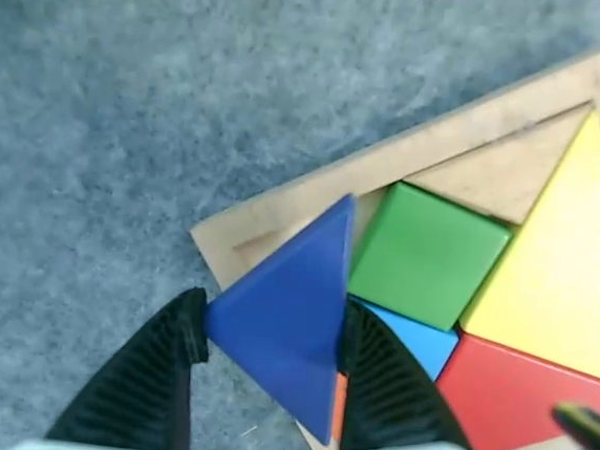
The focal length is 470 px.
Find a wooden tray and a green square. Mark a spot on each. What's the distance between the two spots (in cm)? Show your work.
Wooden tray: pixel (273, 222), depth ≈ 13.6 cm
Green square: pixel (425, 254), depth ≈ 13.3 cm
Offset across the image ≈ 4.4 cm
Depth offset = 13.6 - 13.3 = 0.3 cm
Total distance = sqrt(offset across the image^2 + depth offset^2) = sqrt(4.4^2 + 0.3^2) = 4.4 cm
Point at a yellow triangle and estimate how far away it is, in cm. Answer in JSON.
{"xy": [556, 274], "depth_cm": 13.3}
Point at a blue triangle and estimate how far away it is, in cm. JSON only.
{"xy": [288, 309], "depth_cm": 11.1}
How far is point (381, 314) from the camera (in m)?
0.141
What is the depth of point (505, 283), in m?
0.135
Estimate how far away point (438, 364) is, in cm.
14.5
